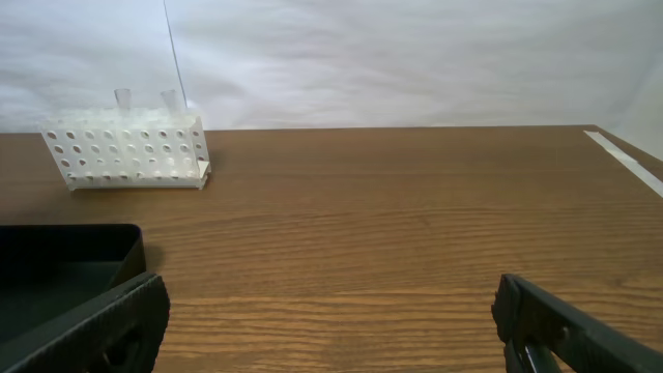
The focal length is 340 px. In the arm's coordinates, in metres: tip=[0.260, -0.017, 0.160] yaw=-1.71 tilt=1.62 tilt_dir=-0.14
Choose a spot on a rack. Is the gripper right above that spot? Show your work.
Rack: pixel (131, 153)
Spot straight below the gripper: below the picture
Gap right in the picture ≈ -0.272 m
Gap up in the picture ≈ 0.301 m
Picture right, in the arm's axes = (cos(yaw), sin(yaw)) = (cos(-1.71), sin(-1.71)) = (-0.139, -0.990)
Picture up, in the arm's axes = (-sin(yaw), cos(yaw)) = (0.990, -0.139)
Move = gap right × picture right + gap up × picture up = -0.272 × (-0.139, -0.990) + 0.301 × (0.990, -0.139) = (0.336, 0.227) m
Goal = tip + move = (0.260, -0.017) + (0.336, 0.227) = (0.596, 0.210) m
Length of the move = √(0.336² + 0.227²) = 0.405 m
Lined up (within 0.02 m)? 0.405 ≥ 0.02, so no
